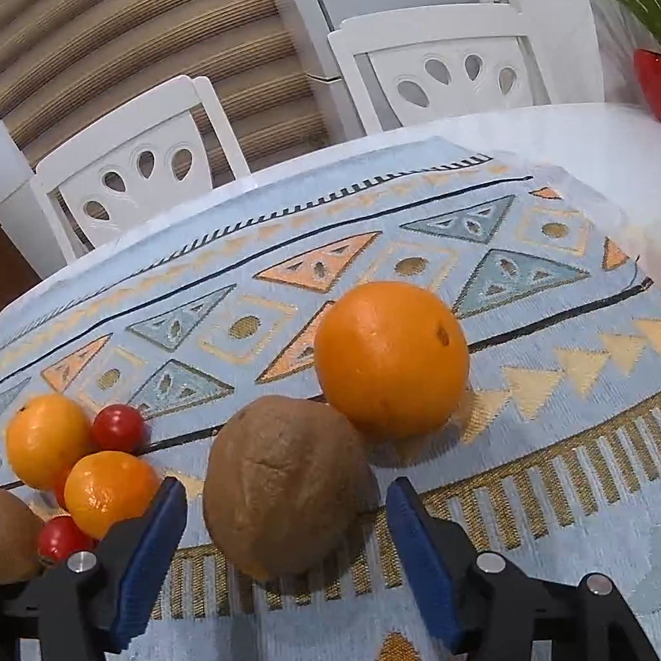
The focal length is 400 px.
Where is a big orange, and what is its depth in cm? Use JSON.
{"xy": [392, 357], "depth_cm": 12.4}
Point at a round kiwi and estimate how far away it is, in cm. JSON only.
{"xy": [288, 478], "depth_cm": 11.2}
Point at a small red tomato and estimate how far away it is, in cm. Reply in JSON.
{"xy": [116, 429], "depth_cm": 18.9}
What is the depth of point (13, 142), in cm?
125.5
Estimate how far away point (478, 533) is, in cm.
11.7
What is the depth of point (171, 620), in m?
0.135
